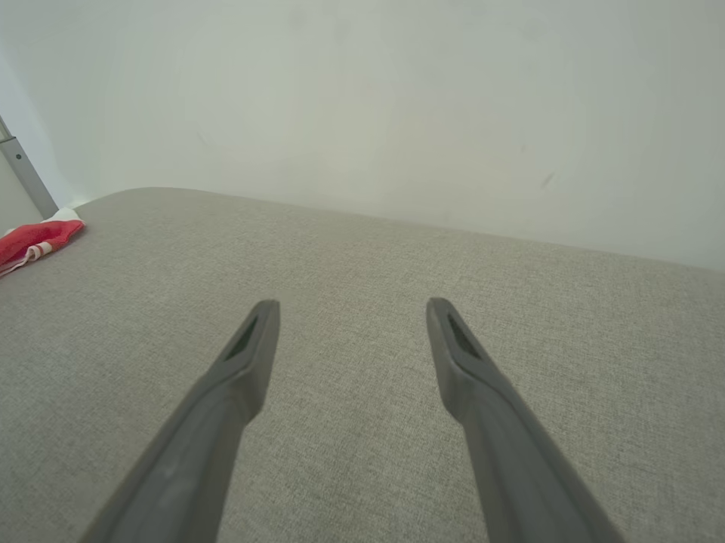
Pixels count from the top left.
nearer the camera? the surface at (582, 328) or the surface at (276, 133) the surface at (582, 328)
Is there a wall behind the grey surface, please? Yes, there is.
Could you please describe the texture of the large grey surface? Finely speckled, like woven fabric.
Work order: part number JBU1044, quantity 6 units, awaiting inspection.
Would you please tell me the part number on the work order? The part number on the work order is JBU1044.
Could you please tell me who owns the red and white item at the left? I'm afraid the photo can't tell me who owns it.
